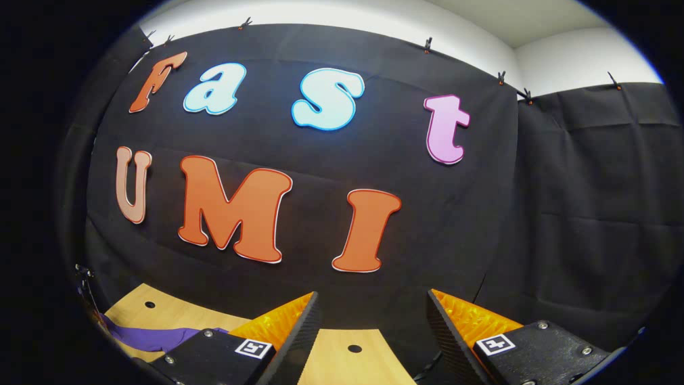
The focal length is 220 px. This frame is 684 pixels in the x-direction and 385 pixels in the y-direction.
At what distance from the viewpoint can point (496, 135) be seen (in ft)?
2.209

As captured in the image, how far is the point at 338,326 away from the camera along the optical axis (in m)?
0.730

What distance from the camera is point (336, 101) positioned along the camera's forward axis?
57.9cm

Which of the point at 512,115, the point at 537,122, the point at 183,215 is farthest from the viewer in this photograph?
the point at 512,115

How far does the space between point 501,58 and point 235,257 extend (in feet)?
5.494

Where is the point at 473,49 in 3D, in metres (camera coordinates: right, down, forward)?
(0.649, -0.877, 0.740)

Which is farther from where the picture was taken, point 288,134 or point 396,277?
point 396,277

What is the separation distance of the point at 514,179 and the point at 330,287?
2.773 feet

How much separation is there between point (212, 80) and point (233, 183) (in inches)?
16.43

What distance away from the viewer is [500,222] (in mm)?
665

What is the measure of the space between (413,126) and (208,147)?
62.1 cm

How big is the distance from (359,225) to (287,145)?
0.329m

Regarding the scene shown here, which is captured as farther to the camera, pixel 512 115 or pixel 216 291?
pixel 512 115

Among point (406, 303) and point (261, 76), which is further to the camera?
point (406, 303)

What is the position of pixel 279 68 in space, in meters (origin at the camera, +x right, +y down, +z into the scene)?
(-0.210, -0.436, 0.558)

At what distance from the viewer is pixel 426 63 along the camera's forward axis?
0.637 metres

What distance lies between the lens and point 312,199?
1.950 feet

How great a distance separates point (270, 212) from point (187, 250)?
364 millimetres

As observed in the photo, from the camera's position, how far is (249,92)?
550 mm

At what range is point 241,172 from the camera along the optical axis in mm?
556

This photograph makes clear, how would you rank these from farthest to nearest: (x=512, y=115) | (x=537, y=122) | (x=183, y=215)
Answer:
(x=512, y=115), (x=537, y=122), (x=183, y=215)

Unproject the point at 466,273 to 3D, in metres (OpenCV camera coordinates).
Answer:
(0.465, 0.351, 0.673)

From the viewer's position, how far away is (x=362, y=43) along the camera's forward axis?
598 millimetres
